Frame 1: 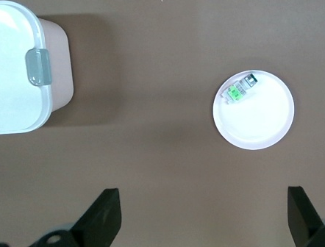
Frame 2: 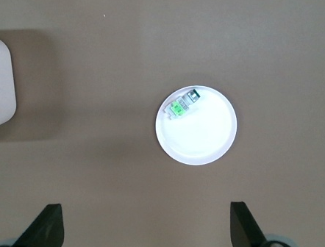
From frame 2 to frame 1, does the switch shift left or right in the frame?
right
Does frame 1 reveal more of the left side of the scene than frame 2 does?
yes
